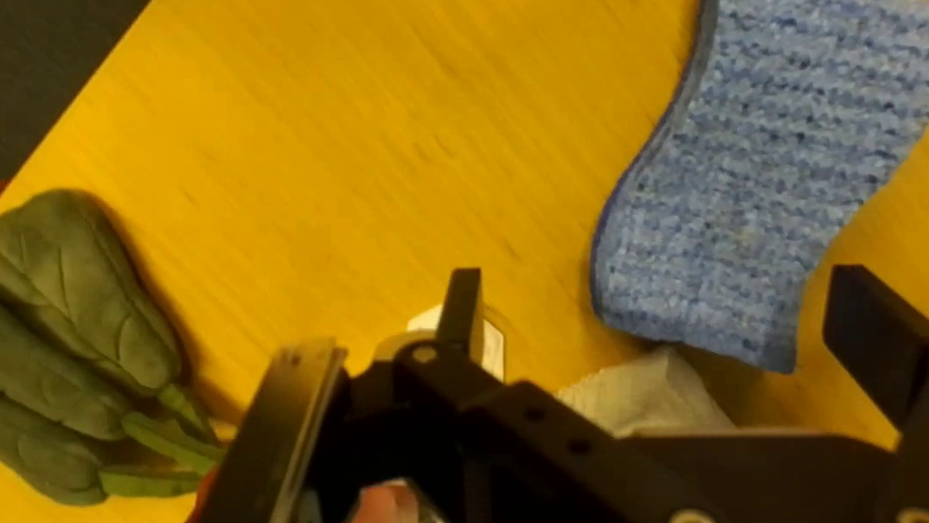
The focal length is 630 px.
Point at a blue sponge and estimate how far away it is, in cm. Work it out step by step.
Position in the image: (792, 125)
Edges: (663, 118), (864, 200)
Span in pixels = sqrt((864 - 663)^2 + (200 - 118)^2) = 217 px
True span ≈ 5.9 cm
Distance from the camera = focal length * true span / span in pixels = 630 * 5.9 / 217 = 17.1 cm
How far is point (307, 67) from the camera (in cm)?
20.1
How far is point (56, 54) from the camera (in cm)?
104.6
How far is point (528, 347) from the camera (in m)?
0.229
